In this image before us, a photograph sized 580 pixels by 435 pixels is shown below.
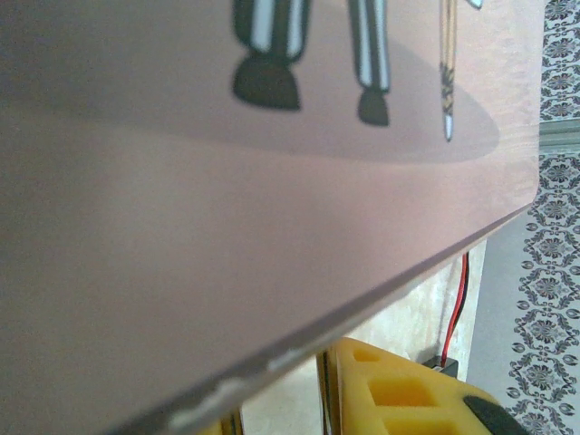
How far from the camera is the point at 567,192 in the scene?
1.724 feet

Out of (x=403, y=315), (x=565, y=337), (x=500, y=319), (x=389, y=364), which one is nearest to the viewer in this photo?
(x=389, y=364)

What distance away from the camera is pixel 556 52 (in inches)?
17.22

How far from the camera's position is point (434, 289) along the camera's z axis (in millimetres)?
322

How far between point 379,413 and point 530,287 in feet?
1.85

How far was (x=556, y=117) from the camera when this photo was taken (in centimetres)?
53.6

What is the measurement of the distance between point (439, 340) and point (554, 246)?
299mm

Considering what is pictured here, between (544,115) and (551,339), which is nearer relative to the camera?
(551,339)

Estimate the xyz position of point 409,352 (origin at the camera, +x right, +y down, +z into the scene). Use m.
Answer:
(0.100, 0.105, 0.282)

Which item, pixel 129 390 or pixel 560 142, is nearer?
pixel 129 390

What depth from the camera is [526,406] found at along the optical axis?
45.7cm

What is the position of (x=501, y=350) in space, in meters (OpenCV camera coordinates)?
(0.306, 0.182, 0.495)

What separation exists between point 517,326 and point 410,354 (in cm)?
31.4

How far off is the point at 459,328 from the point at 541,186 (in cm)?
30.4

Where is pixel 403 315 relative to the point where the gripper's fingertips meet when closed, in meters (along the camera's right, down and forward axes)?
(0.090, 0.038, 0.175)

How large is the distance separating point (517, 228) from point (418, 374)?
582 millimetres

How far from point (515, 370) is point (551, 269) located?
0.493 feet

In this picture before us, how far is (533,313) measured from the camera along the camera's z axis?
0.49 meters

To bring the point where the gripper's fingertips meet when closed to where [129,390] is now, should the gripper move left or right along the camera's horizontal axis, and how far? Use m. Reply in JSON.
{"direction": "left", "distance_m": 0.019}

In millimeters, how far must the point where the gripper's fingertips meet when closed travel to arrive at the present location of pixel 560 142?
637

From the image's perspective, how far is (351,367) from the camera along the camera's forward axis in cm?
7.2

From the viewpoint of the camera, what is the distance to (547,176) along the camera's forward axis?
549 mm

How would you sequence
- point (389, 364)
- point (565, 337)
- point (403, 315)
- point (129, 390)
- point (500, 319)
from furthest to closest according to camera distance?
1. point (500, 319)
2. point (565, 337)
3. point (403, 315)
4. point (389, 364)
5. point (129, 390)

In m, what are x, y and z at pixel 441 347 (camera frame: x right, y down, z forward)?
(0.155, 0.125, 0.348)

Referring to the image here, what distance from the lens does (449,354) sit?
378 millimetres

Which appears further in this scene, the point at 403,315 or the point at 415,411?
the point at 403,315

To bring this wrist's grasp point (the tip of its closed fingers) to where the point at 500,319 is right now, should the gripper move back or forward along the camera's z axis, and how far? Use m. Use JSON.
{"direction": "forward", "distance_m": 0.417}
